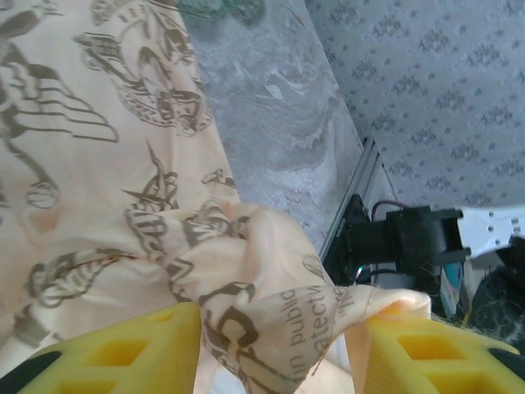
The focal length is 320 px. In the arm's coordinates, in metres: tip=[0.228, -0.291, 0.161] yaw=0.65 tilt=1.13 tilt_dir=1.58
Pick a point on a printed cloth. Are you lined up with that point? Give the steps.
Printed cloth: at (152, 194)
Spot straight below the gripper: (271, 318)
Error right in the picture ≈ 0.040 m (as if seen from straight overhead; perspective puts the point's pixel left of the landing spot)
Error up in the picture ≈ 0.085 m
Picture right, in the arm's axes = (cos(yaw), sin(yaw)) = (cos(0.65), sin(0.65)) = (0.796, 0.605)
Picture up, in the arm's axes = (-sin(yaw), cos(yaw)) = (-0.605, 0.796)
Move = error right × picture right + error up × picture up = 0.040 × (0.796, 0.605) + 0.085 × (-0.605, 0.796) = (-0.020, 0.092) m
Target = tip + move = (0.228, -0.291) + (-0.020, 0.092) = (0.208, -0.199) m
Length of the move = √((-0.020)² + 0.092²) = 0.094 m
Lined up (within 0.02 m)? 0.094 ≥ 0.02, so no
